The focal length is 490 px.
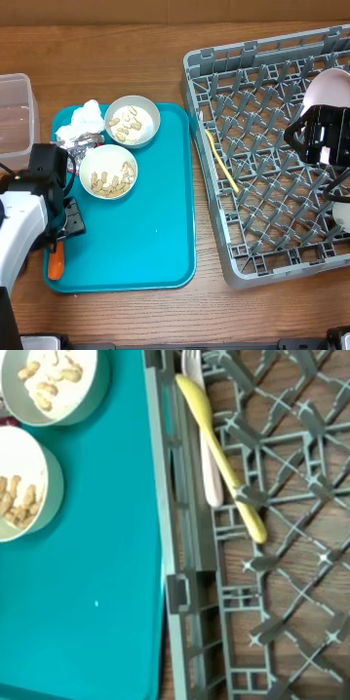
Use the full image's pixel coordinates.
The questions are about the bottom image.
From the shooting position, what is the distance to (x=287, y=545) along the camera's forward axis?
1.372 feet

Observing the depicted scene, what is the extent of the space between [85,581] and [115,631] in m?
0.061

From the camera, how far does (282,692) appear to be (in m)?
0.404

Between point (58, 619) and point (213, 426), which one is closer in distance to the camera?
point (213, 426)

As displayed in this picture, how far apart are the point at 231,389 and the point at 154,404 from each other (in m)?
0.102

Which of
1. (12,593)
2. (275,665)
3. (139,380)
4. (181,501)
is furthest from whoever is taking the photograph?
(12,593)

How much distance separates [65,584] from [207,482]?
199 mm

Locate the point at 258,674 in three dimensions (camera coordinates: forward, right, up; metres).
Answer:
(0.424, 0.072, -0.129)

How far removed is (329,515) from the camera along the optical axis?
41.2 centimetres

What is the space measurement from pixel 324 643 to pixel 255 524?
112 mm

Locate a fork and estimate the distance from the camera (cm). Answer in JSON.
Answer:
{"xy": [198, 375], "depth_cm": 43.7}

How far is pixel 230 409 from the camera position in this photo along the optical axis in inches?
17.47

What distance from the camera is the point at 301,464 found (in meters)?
0.420

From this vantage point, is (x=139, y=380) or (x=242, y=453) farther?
(x=139, y=380)

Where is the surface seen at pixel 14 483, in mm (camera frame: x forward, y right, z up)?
(535, -178, 46)

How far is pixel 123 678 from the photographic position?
0.484 metres

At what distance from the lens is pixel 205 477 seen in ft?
1.383

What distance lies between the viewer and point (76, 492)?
518 mm
